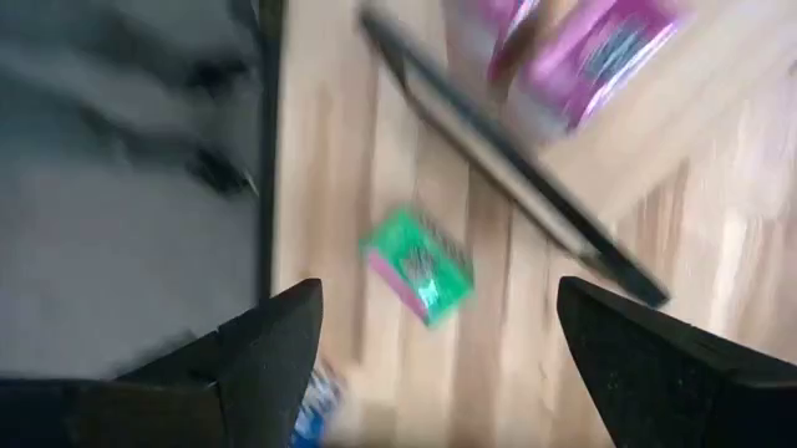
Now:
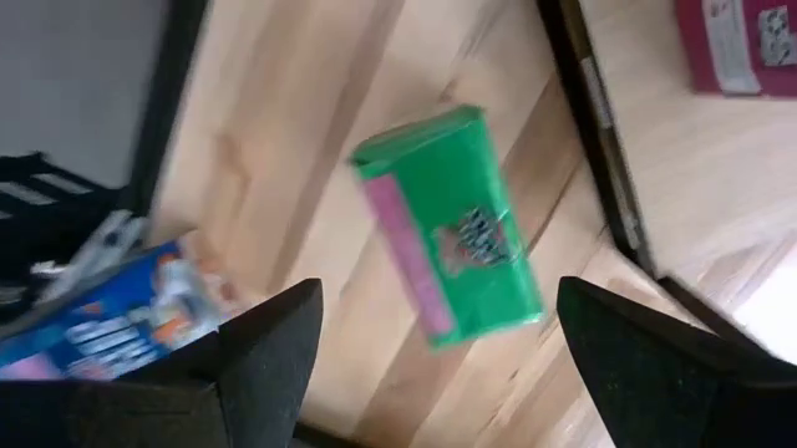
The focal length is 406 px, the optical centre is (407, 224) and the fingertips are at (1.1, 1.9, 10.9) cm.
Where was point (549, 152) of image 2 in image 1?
[489, 209]
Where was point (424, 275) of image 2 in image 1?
[413, 297]
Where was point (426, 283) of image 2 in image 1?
[415, 300]
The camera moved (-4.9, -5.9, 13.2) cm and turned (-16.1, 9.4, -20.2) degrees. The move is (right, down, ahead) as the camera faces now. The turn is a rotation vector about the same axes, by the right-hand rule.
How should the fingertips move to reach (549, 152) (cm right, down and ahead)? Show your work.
In image 1: (489, 209)
Lens distortion: small
Corrected for the turn = (489, 209) rotated by (16.1, -9.4, 20.2) degrees = (445, 113)
Parallax in x = 445 - 549 = -104 px
Pixels from centre = 445 - 407 = 38 px
Depth = (focal length * move right - pixels from centre * move ahead) / parallax = (406 * (-4.9) - 38 * 13.2) / (-104) = (-1989.4 - 501.6) / (-104) = -2491 / (-104) = 24.0 cm
Right of the camera = (x - centre x) * depth / focal length = (549 - 407) * 24.0 / 406 = 8.4 cm
Down from the camera = (y - centre y) * depth / focal length = (152 - 224) * 24.0 / 406 = -4.3 cm
Offset = (right, down, depth) - fingertips = (8.4, -4.3, 24.0) - (1.1, 1.9, 10.9) = (7.3, -6.2, 13.1) cm
Would closing now pinch that exact spot? no
